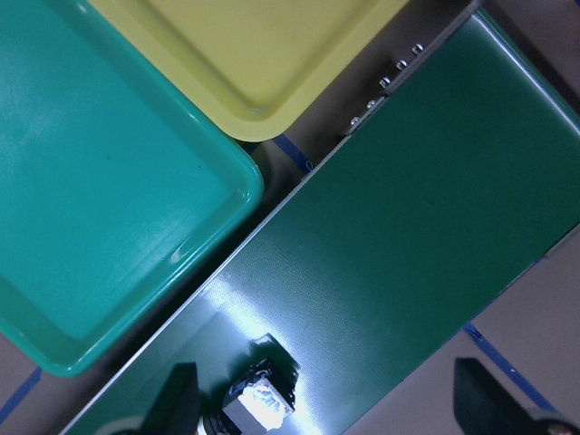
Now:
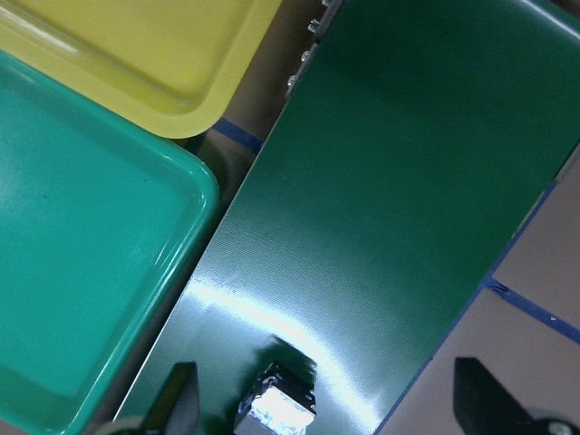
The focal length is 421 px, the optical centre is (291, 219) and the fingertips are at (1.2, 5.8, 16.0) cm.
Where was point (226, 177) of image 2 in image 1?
[269, 180]
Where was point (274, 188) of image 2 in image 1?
[307, 215]
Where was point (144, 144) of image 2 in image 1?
[208, 135]
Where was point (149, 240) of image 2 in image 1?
[188, 218]
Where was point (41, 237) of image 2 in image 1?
[94, 192]
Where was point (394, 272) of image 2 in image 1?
[386, 306]
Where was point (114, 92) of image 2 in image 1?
[196, 86]
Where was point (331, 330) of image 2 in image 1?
[317, 346]
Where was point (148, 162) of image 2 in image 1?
[205, 151]
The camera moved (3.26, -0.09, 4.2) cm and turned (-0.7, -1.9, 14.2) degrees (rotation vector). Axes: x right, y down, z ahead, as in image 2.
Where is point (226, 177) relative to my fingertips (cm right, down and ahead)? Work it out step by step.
Same point in image 1: (269, 180)
Lens distortion: small
With the camera's turn undone = (269, 180) rotated by (0.7, 1.9, -14.2) degrees = (273, 180)
Shift in x = 273 - 226 = 47 px
Pixels from centre = 273 - 291 = -18 px
Depth = (focal length * move right - pixels from centre * move ahead) / shift = (421 * 3.26 - (-18) * 4.2) / 47 = (1372.46 - (-75.6)) / 47 = 1448.06 / 47 = 30.8 cm
Right of the camera = (x - centre x) * depth / focal length = (226 - 291) * 30.8 / 421 = -4.8 cm
Down from the camera = (y - centre y) * depth / focal length = (177 - 219) * 30.8 / 421 = -3.1 cm
Offset = (right, down, depth) - fingertips = (-4.8, -3.1, 30.8) - (1.2, 5.8, 16.0) = (-6.0, -8.9, 14.8) cm
Would the fingertips close on that exact spot? no
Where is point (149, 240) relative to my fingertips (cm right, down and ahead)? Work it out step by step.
Same point in image 1: (188, 218)
Lens distortion: small
With the camera's turn undone = (188, 218) rotated by (0.7, 1.9, -14.2) degrees = (205, 236)
Shift in x = 205 - 149 = 56 px
Pixels from centre = 205 - 291 = -86 px
Depth = (focal length * move right - pixels from centre * move ahead) / shift = (421 * 3.26 - (-86) * 4.2) / 56 = (1372.46 - (-361.2)) / 56 = 1733.66 / 56 = 31.0 cm
Right of the camera = (x - centre x) * depth / focal length = (149 - 291) * 31.0 / 421 = -10.5 cm
Down from the camera = (y - centre y) * depth / focal length = (240 - 219) * 31.0 / 421 = 1.5 cm
Offset = (right, down, depth) - fingertips = (-10.5, 1.5, 31.0) - (1.2, 5.8, 16.0) = (-11.7, -4.3, 15.0) cm
Would the fingertips close on that exact spot? no
